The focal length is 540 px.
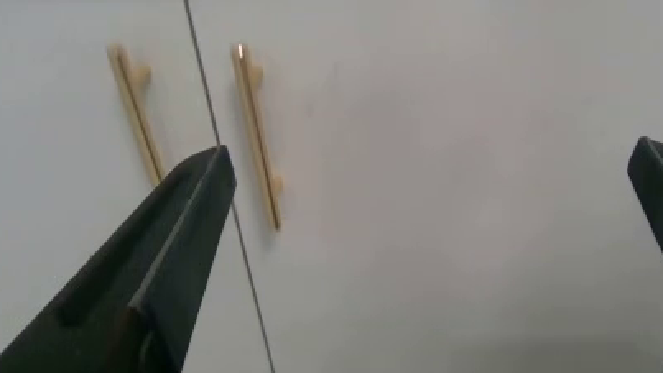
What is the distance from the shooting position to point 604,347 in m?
0.523

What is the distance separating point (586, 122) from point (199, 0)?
26.8 centimetres

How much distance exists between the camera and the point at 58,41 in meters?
0.364

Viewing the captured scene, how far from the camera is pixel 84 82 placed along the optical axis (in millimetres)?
382

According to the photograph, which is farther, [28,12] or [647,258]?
[647,258]

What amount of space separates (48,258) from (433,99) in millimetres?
373

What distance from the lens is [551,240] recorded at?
17.11 inches

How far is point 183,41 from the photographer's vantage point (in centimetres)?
35.4

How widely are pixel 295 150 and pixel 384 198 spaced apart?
0.262ft

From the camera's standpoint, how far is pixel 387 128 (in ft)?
1.248

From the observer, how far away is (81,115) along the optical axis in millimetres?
401

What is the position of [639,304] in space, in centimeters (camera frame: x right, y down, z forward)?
(29.0, 11.2, 47.6)

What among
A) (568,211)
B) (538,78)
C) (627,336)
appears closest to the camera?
(538,78)

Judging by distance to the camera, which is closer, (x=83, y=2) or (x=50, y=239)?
(x=83, y=2)

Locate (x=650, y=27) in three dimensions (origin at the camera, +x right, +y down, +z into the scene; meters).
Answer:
(0.199, -0.100, 0.312)

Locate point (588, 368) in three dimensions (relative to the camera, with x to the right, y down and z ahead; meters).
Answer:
(0.278, 0.199, 0.552)

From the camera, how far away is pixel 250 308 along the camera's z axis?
0.530 metres

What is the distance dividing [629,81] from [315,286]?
1.030 feet

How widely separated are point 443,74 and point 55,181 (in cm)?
31.3

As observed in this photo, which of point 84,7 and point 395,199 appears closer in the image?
point 84,7

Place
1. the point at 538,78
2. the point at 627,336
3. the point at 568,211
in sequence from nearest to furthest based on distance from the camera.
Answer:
1. the point at 538,78
2. the point at 568,211
3. the point at 627,336

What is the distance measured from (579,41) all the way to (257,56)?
20.7cm

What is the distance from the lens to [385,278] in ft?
1.588
